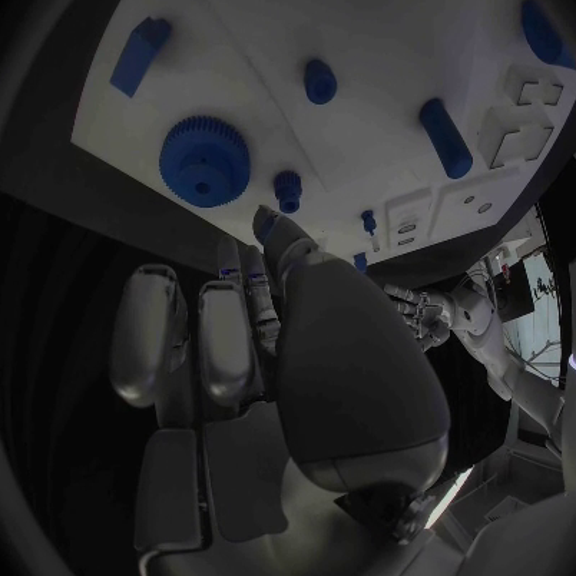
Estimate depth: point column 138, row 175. 4.5 inches
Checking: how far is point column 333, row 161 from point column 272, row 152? 1.7 inches
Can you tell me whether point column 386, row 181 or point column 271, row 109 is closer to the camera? Point column 271, row 109
